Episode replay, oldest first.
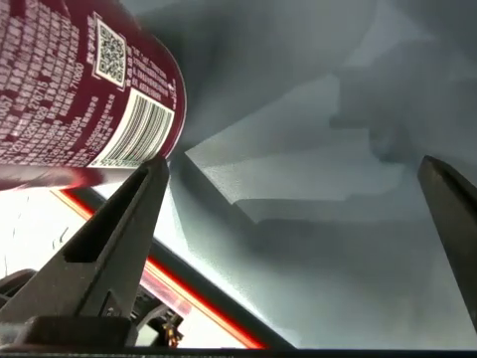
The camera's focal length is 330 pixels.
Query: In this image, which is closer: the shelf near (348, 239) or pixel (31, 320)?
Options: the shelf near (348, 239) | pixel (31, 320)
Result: pixel (31, 320)
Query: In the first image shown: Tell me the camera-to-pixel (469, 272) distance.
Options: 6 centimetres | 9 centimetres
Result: 9 centimetres
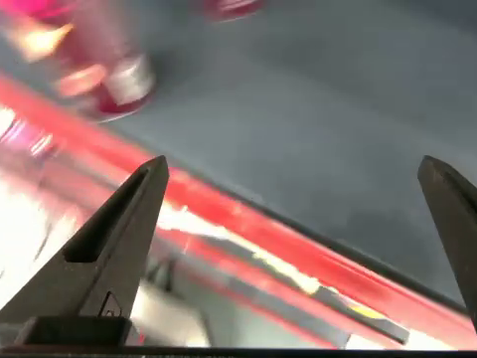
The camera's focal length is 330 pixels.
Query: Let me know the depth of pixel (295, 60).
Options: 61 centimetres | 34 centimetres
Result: 34 centimetres
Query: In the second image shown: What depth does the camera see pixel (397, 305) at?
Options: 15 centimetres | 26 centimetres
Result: 26 centimetres
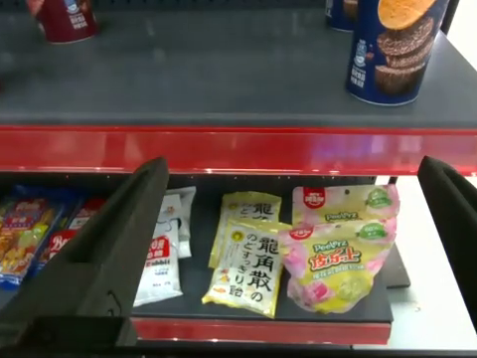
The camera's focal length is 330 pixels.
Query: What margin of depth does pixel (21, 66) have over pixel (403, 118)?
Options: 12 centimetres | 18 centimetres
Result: 12 centimetres
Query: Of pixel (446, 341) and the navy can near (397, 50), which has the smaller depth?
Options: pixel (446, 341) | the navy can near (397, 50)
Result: the navy can near (397, 50)
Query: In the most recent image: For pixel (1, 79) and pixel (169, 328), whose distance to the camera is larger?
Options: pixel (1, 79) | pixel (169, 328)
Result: pixel (169, 328)
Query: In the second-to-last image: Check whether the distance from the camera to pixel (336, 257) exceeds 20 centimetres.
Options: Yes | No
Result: Yes
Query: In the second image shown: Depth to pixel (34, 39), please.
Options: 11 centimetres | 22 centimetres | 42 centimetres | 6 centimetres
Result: 22 centimetres
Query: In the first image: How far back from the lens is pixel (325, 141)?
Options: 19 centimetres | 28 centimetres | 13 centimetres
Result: 13 centimetres
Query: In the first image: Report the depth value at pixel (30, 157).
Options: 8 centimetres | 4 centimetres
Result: 8 centimetres
